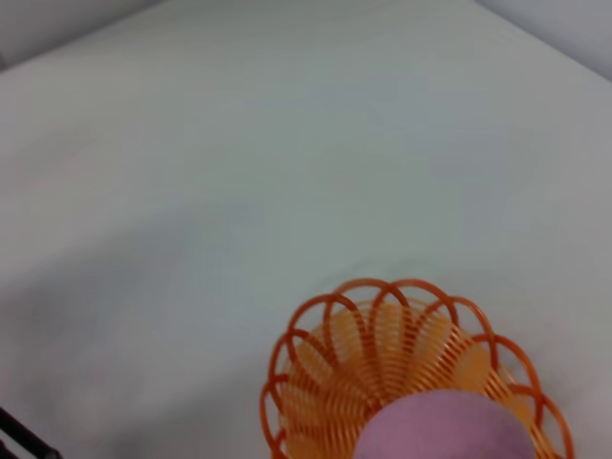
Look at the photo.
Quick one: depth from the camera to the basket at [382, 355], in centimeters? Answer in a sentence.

From the lens, the basket at [382, 355] is about 30.2cm away.

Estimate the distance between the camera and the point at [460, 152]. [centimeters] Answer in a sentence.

The point at [460, 152] is at a depth of 41.3cm.

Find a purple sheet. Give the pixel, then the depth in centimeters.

This photo doesn't show any purple sheet.

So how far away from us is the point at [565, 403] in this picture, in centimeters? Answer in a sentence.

The depth of the point at [565, 403] is 29.0cm.

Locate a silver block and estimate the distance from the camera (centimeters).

I don't see the silver block anywhere in the frame.

